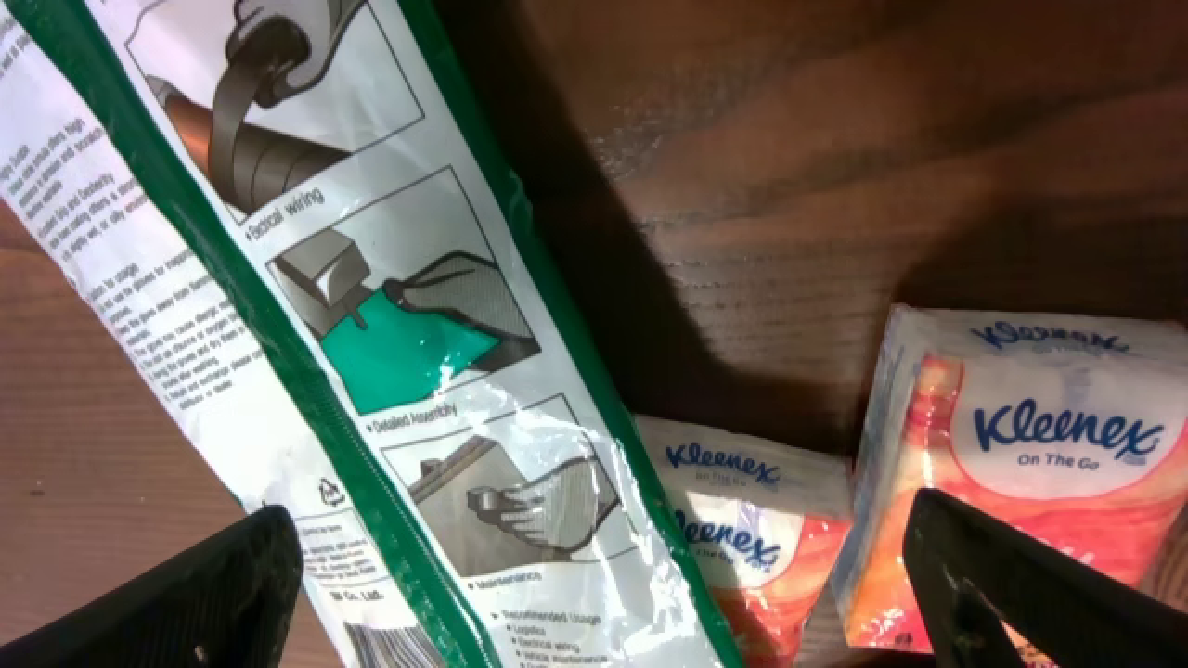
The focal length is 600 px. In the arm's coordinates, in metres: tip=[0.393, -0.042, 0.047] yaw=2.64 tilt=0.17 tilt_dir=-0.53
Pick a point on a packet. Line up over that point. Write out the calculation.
Packet: at (756, 492)
Where the gripper would land: (613, 448)
Error right in the image ≈ 0.029 m
Error up in the image ≈ -0.013 m
Image right, in the arm's axes = (cos(yaw), sin(yaw)) = (cos(2.64), sin(2.64)) = (-0.877, 0.481)
Image up, in the arm's axes = (-sin(yaw), cos(yaw)) = (-0.481, -0.877)
Move = error right * image right + error up * image up = 0.029 * (-0.877, 0.481) + (-0.013) * (-0.481, -0.877) = (-0.019, 0.025) m
Goal = tip + move = (0.393, -0.042) + (-0.019, 0.025) = (0.374, -0.017) m
Distance to move = sqrt((-0.019)^2 + 0.025^2) = 0.031 m
Lined up before moving (within 0.02 m)? 0.031 >= 0.02, so no
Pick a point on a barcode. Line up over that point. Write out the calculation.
Barcode: at (377, 641)
Where the gripper would land: (613, 448)
Error right in the image ≈ -0.069 m
Error up in the image ≈ -0.081 m
Image right, in the arm's axes = (cos(yaw), sin(yaw)) = (cos(2.64), sin(2.64)) = (-0.877, 0.481)
Image up, in the arm's axes = (-sin(yaw), cos(yaw)) = (-0.481, -0.877)
Move = error right * image right + error up * image up = -0.069 * (-0.877, 0.481) + (-0.081) * (-0.481, -0.877) = (0.099, 0.038) m
Goal = tip + move = (0.393, -0.042) + (0.099, 0.038) = (0.492, -0.004) m
Distance to move = sqrt(0.099^2 + 0.038^2) = 0.106 m
Lined up before moving (within 0.02 m)? 0.106 >= 0.02, so no
